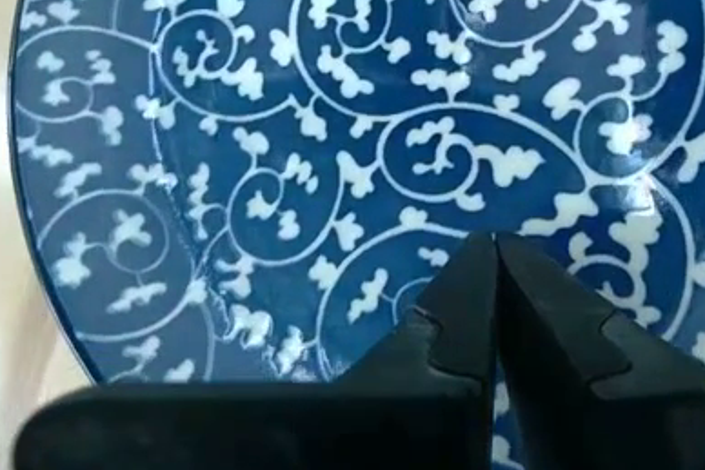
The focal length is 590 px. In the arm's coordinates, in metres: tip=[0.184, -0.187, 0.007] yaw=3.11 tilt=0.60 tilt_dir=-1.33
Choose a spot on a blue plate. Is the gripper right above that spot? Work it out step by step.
Blue plate: at (633, 42)
Spot straight below the gripper: (497, 258)
Gap right in the picture ~ 0.027 m
Gap up in the picture ~ 0.040 m
Picture right, in the arm's axes = (cos(yaw), sin(yaw)) = (cos(3.11), sin(3.11)) = (-1.000, 0.032)
Picture up, in the arm's axes = (-sin(yaw), cos(yaw)) = (-0.032, -1.000)
Move = gap right * picture right + gap up * picture up = 0.027 * (-1.000, 0.032) + 0.040 * (-0.032, -1.000) = (-0.028, -0.039) m
Goal = tip + move = (0.184, -0.187) + (-0.028, -0.039) = (0.156, -0.226) m
Distance to move = sqrt((-0.028)**2 + (-0.039)**2) = 0.048 m
Lined up (within 0.02 m)? 0.048 >= 0.02, so no
